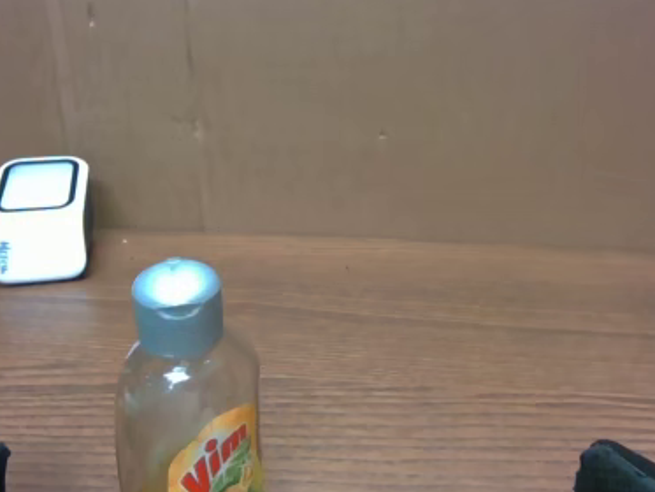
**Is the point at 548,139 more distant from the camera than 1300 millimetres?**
no

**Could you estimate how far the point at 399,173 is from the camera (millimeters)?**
I'd estimate 598 millimetres.

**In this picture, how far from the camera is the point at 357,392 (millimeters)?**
About 393 millimetres from the camera.

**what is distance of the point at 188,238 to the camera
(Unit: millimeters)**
Around 626 millimetres.

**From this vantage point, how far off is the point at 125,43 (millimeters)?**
Approximately 564 millimetres.

